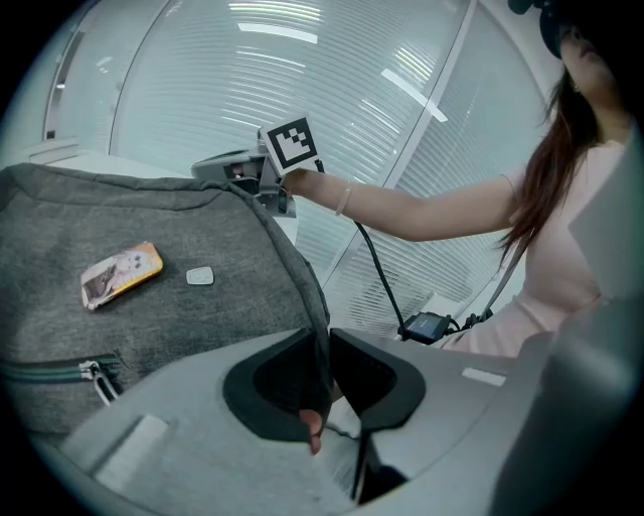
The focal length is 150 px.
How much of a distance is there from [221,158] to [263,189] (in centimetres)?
7.7

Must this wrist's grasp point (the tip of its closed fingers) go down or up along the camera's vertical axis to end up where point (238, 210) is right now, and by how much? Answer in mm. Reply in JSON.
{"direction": "up", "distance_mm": 110}

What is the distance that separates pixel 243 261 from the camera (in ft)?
0.443

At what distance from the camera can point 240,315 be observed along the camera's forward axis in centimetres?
10.4

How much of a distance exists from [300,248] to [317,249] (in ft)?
0.203

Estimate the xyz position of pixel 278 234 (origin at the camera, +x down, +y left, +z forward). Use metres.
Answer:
(-0.023, 0.045, 0.157)

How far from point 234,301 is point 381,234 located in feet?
1.706

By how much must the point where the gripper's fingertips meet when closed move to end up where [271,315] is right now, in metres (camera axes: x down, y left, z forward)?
(-0.006, 0.047, 0.002)

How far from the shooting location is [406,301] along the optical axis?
748 mm

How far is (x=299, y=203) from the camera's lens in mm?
457

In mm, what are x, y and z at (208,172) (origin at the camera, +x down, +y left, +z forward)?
(-117, 159, 170)

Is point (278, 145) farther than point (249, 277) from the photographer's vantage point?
Yes

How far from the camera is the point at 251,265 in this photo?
135 millimetres

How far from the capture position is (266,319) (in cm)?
10.9

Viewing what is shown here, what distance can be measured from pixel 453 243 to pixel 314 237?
648 mm

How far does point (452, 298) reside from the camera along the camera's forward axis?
2.650ft

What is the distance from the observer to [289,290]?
0.424 feet

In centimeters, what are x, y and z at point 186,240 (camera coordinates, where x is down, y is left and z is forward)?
(-1.5, 13.5, 12.3)

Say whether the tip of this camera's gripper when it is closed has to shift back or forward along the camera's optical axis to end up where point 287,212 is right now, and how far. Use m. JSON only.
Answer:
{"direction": "forward", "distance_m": 0.144}

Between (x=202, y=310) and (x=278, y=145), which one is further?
(x=278, y=145)

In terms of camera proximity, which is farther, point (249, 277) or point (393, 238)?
point (393, 238)

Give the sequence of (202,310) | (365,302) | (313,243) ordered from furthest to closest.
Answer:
(365,302) → (313,243) → (202,310)

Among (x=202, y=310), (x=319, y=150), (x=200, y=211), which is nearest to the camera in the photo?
(x=202, y=310)

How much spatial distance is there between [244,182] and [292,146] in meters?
0.095

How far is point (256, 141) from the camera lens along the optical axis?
0.349m

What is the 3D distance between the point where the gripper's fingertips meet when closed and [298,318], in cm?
2.7

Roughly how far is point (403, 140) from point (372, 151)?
0.351ft
